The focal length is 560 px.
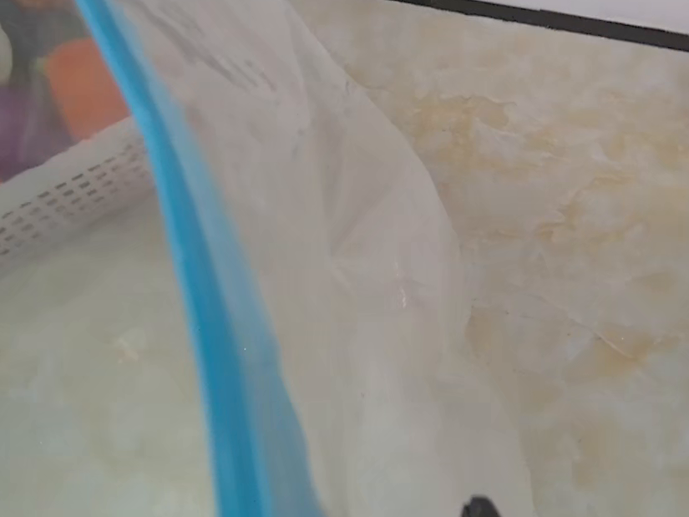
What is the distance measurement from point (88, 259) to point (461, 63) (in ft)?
1.066

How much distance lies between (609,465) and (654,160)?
22.2 centimetres

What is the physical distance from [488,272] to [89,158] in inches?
10.19

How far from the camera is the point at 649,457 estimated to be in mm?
337

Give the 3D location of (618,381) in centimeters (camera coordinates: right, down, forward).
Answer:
(17.7, 7.3, 35.5)

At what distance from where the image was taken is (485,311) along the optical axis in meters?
0.378

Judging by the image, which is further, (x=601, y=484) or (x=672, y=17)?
(x=672, y=17)

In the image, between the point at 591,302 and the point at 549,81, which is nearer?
the point at 591,302

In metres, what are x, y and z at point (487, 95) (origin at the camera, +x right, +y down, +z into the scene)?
(0.120, -0.128, 0.451)

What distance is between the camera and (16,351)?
0.386 m

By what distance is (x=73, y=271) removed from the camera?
0.406 m

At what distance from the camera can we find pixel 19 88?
0.389 metres

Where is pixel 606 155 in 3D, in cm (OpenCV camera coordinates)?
(20.8, -7.6, 42.3)

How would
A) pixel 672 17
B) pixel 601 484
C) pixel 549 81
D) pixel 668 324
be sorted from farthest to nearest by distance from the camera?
1. pixel 672 17
2. pixel 549 81
3. pixel 668 324
4. pixel 601 484

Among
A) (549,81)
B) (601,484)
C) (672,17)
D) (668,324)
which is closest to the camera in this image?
(601,484)

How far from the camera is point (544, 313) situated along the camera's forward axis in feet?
1.234

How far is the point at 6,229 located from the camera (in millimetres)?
350

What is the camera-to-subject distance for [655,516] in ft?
1.065

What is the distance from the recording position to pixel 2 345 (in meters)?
0.388

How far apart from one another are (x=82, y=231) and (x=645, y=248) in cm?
40.5

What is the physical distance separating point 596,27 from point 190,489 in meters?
0.482

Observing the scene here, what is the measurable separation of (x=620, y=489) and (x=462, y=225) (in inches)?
7.28
